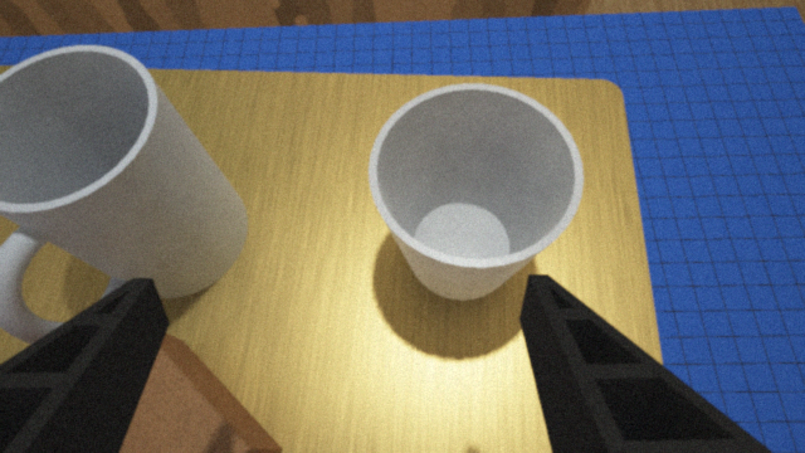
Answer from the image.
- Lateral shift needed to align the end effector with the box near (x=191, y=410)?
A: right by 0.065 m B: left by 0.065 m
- B
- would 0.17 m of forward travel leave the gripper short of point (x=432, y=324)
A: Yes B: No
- B
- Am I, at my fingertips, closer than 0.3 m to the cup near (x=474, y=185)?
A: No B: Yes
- B
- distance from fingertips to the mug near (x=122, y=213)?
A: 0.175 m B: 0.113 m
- B
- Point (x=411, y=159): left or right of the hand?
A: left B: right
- B
